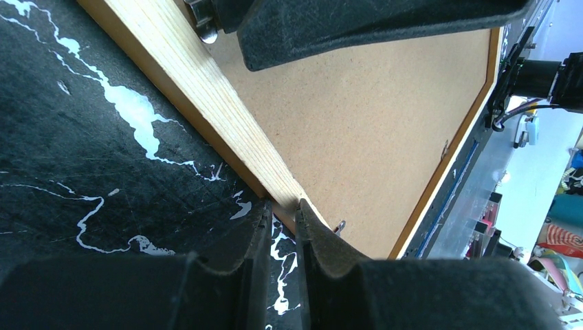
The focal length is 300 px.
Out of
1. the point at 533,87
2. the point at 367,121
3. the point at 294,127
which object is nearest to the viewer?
the point at 294,127

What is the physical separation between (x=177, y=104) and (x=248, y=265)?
0.065 meters

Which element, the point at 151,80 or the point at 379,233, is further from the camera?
the point at 379,233

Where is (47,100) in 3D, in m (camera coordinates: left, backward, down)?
(0.067, -0.082, -0.019)

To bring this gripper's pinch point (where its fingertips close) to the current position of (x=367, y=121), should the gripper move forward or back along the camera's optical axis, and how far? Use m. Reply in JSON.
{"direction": "forward", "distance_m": 0.047}

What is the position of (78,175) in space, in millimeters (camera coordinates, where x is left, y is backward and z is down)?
(66, -93, 2)

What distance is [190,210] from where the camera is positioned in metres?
0.128

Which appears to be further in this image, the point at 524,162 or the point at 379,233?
the point at 524,162

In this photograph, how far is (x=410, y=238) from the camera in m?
0.317

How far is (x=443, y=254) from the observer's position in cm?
60.3

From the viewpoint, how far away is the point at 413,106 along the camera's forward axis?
242 mm

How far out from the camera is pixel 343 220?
21.4 cm

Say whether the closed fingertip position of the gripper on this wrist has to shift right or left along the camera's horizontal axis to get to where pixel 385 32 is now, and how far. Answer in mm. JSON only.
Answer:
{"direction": "right", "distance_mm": 30}

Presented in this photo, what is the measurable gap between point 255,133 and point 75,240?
72 millimetres

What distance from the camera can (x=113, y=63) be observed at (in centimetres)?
9.1

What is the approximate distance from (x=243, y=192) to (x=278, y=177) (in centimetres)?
2.5

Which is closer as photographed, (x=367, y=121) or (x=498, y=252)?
(x=367, y=121)

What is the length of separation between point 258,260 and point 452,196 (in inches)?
19.79

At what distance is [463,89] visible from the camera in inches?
12.82

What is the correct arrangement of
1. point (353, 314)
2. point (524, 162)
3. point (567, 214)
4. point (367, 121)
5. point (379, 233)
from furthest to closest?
point (567, 214)
point (524, 162)
point (379, 233)
point (367, 121)
point (353, 314)

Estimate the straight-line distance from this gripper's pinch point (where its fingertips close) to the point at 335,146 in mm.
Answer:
52

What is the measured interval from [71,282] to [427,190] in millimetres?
354

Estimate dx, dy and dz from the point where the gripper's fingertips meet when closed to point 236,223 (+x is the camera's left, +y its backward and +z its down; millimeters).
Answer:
(23, -1, 10)

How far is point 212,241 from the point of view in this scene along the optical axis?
14.3cm

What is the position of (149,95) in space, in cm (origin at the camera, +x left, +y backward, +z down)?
(4.7, -10.2, -2.5)

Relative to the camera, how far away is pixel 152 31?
0.257ft
